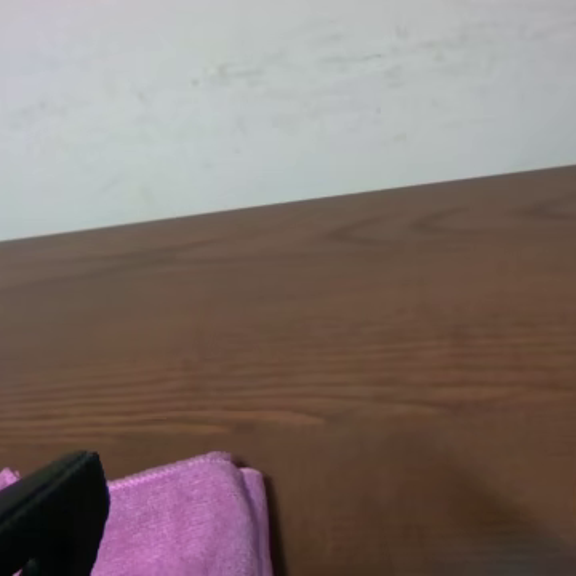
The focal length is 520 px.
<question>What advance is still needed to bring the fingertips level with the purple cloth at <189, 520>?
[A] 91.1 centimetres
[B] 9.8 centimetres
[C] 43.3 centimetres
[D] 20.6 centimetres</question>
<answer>B</answer>
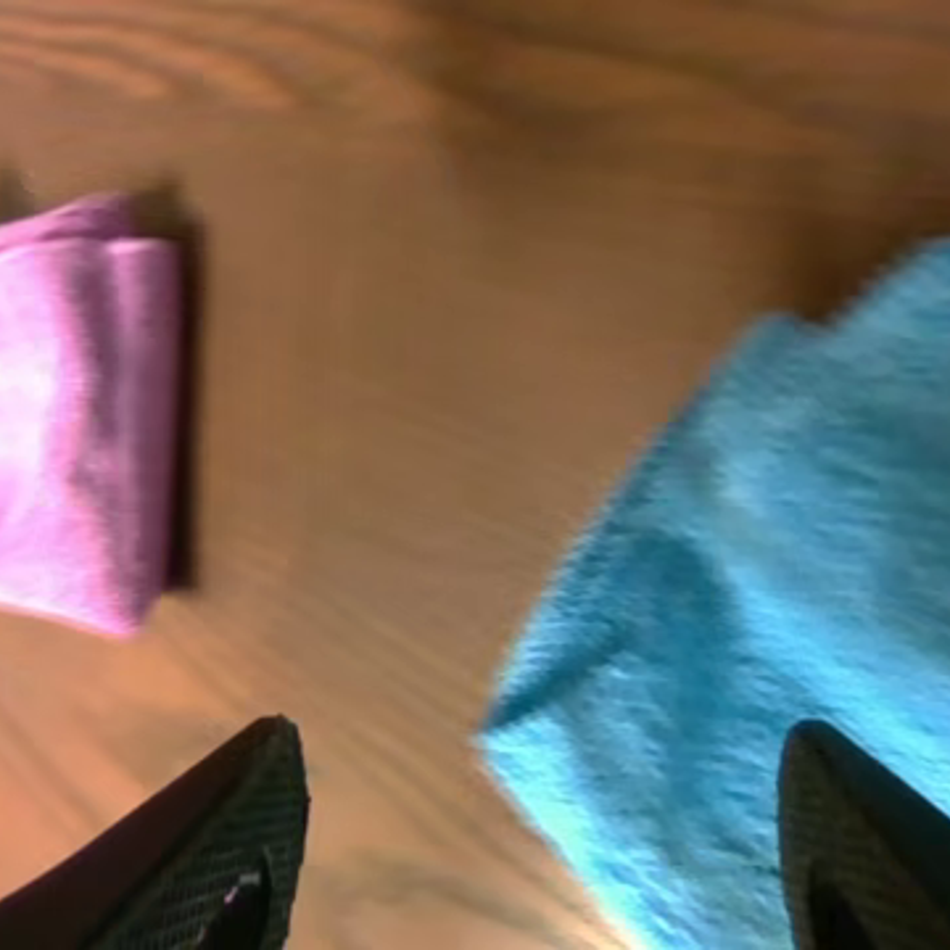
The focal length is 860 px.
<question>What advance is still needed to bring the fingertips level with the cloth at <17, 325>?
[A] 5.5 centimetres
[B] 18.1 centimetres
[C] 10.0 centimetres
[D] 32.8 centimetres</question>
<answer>B</answer>
